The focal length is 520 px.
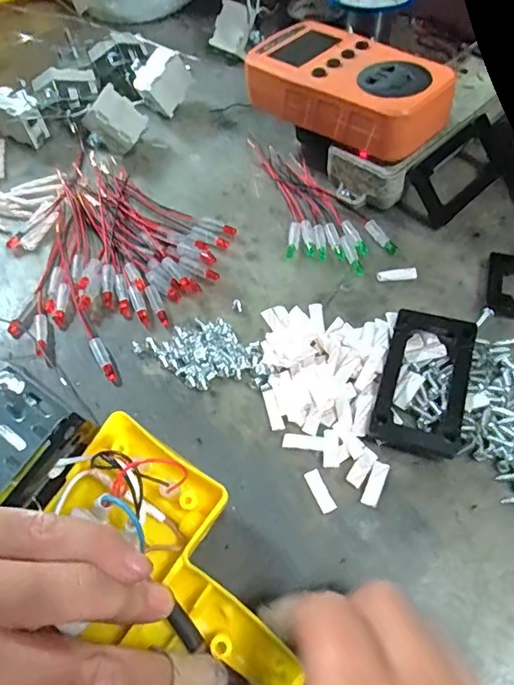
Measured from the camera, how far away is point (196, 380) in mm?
271

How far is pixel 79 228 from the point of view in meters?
0.337

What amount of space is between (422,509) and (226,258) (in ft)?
0.589

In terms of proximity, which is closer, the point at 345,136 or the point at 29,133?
the point at 345,136

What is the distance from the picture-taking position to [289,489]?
9.38 inches

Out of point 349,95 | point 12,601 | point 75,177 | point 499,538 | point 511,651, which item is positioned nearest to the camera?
point 12,601

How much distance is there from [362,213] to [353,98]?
0.226 feet

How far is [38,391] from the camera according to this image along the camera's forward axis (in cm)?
21.6

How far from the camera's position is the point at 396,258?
308mm

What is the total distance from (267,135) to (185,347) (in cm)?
18.8

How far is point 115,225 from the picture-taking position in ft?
1.083

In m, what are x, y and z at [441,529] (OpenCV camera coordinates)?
(0.081, 0.082, 0.226)

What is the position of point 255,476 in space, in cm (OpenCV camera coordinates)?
(-0.1, 6.3, 24.2)

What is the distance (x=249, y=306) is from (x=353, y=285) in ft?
0.201

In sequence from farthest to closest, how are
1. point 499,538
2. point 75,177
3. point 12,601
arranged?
point 75,177
point 499,538
point 12,601

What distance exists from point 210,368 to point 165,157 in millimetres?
187

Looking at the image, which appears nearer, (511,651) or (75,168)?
(511,651)

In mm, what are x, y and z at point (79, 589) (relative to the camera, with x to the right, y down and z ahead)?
(-54, 75, 157)

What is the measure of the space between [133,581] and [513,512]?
0.164m

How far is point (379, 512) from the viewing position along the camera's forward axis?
23.1 centimetres

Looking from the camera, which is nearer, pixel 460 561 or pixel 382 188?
pixel 460 561

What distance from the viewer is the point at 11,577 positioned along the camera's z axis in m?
0.152

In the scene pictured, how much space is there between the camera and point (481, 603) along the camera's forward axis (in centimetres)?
21.2
